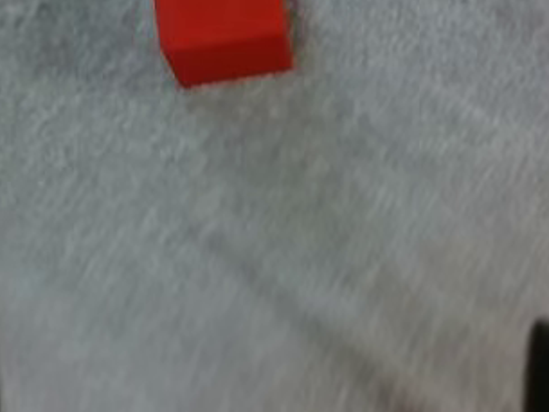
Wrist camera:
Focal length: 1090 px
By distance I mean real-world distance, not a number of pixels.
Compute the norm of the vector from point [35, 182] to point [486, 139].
About 15.2 centimetres.
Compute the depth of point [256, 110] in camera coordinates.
Somewhere near 37.0 centimetres.
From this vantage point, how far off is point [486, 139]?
Depth: 36.3 centimetres.
